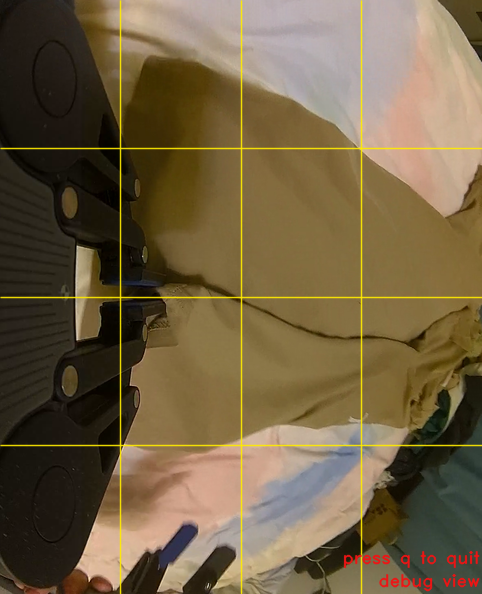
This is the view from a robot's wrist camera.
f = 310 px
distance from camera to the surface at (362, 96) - 220 millimeters.
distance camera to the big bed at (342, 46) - 188 millimeters.
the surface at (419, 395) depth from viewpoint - 462 millimeters.
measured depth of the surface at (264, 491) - 426 millimeters.
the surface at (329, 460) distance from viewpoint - 459 millimeters.
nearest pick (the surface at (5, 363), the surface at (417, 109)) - The surface at (5, 363).
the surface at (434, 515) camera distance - 1161 millimeters.
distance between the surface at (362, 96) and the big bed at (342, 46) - 53 millimeters.
